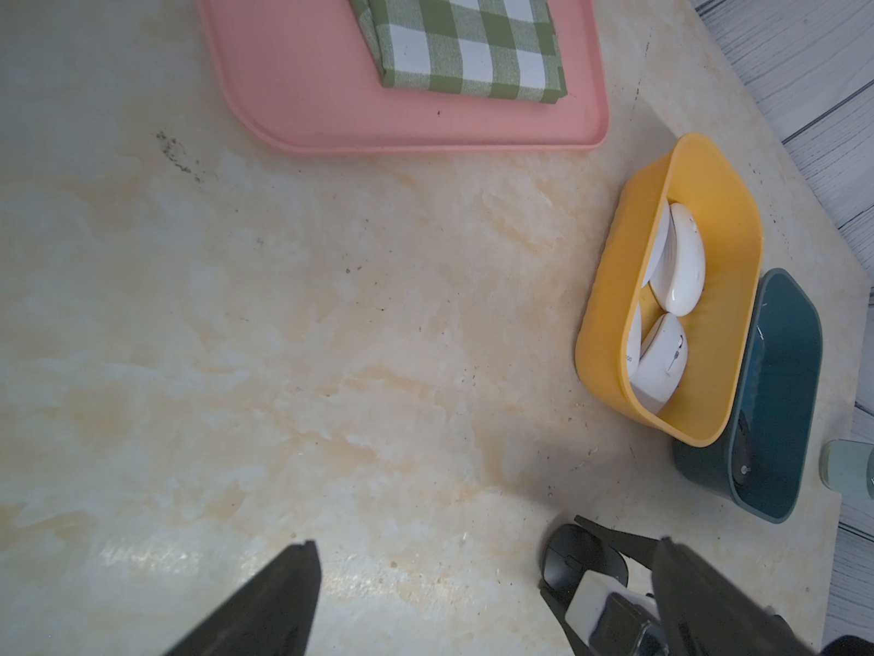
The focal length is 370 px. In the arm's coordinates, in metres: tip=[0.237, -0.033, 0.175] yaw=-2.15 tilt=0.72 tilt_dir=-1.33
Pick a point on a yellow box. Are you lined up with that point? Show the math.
Yellow box: pixel (694, 179)
Going straight down, the gripper lands at: (345, 437)
Offset right in the image ≈ 0.305 m
Offset up in the image ≈ 0.204 m
Image right, in the arm's axes = (cos(yaw), sin(yaw)) = (cos(-2.15), sin(-2.15)) = (-0.547, -0.837)
Image up, in the arm's axes = (-sin(yaw), cos(yaw)) = (0.837, -0.547)
Move = offset right · image right + offset up · image up = 0.305 · (-0.547, -0.837) + 0.204 · (0.837, -0.547) = (0.004, -0.367) m
New position = tip + move = (0.237, -0.033) + (0.004, -0.367) = (0.241, -0.400) m
Distance to move = √(0.004² + (-0.367)²) = 0.367 m
Lined up (within 0.02 m)? 0.367 ≥ 0.02, so no
